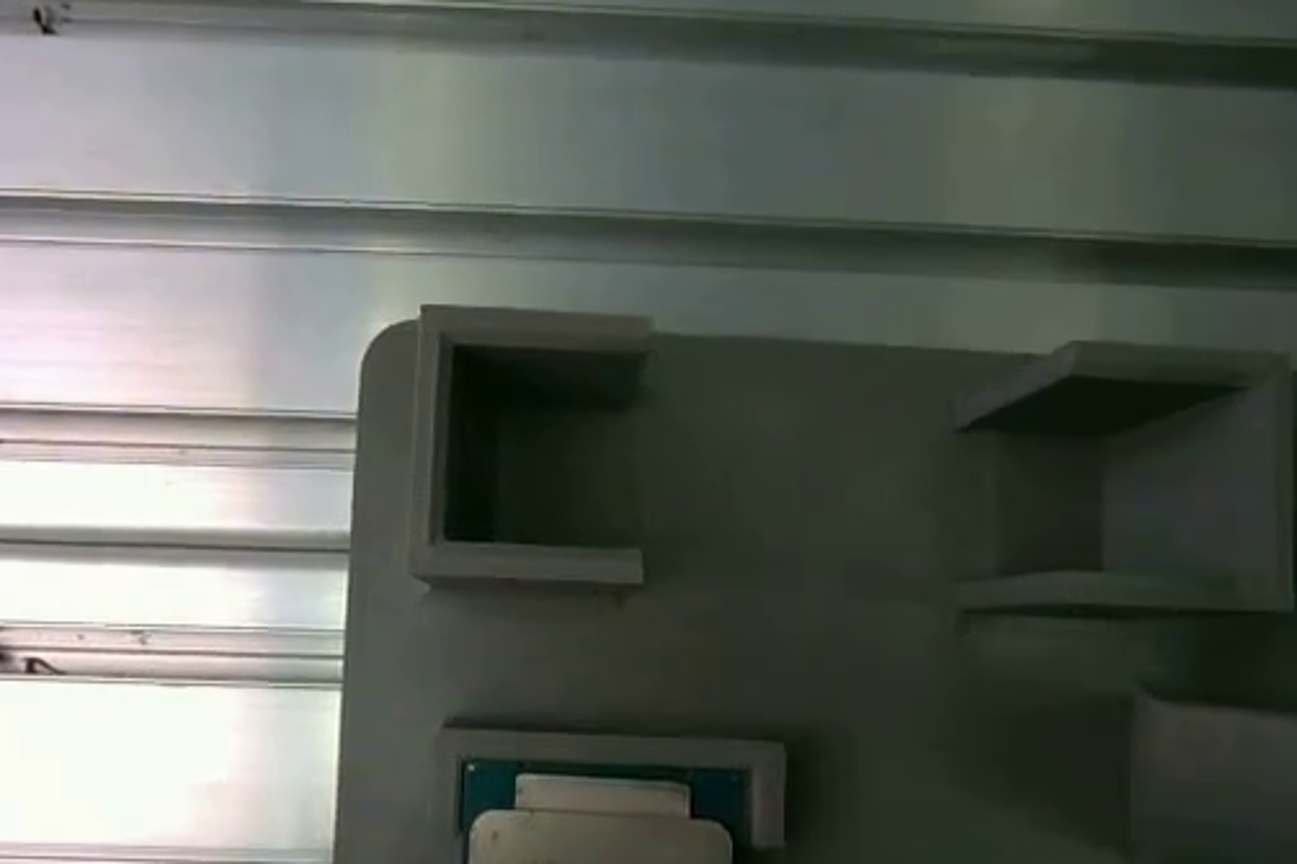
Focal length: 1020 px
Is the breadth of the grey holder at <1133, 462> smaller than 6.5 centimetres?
Yes
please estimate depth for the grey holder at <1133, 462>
Roughly 17.4 centimetres from the viewpoint.
